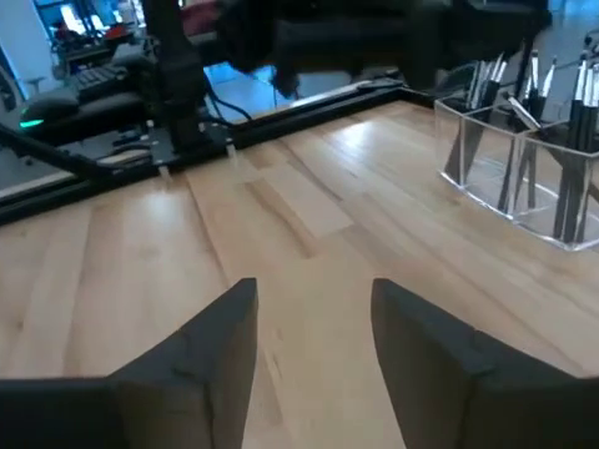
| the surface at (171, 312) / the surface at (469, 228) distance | 10.5 in |
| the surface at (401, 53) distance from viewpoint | 10.2 in |
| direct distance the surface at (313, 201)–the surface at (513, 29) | 9.3 in |
